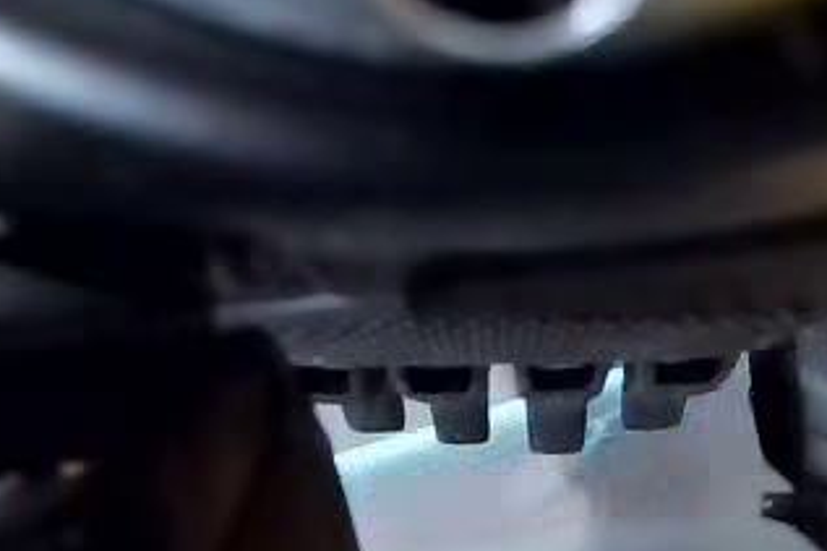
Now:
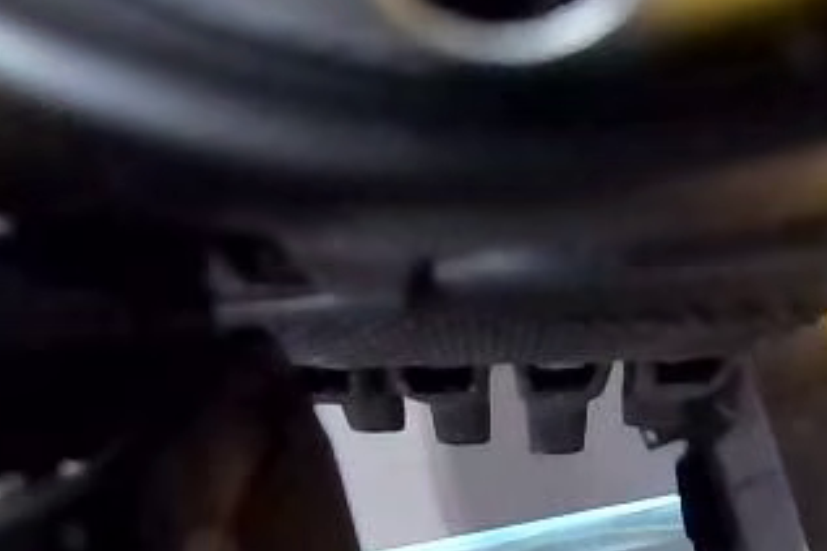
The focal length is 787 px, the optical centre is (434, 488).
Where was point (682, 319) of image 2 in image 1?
on the gripper
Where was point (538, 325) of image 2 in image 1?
on the gripper
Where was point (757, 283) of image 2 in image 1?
on the gripper
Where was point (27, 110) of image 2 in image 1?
on the gripper
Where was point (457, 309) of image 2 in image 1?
on the gripper
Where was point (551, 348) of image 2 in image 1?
on the gripper
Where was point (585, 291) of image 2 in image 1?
on the gripper
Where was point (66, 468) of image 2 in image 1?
on the gripper
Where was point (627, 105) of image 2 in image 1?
on the gripper
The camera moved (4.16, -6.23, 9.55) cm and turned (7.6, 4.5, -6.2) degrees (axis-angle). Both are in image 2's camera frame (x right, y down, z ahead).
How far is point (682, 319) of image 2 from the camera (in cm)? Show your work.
Same point in image 1: it moves with the camera, so can't triangulate
Depth ≈ 6.9 cm
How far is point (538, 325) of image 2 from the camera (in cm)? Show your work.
Same point in image 1: it moves with the camera, so can't triangulate
Depth ≈ 6.8 cm
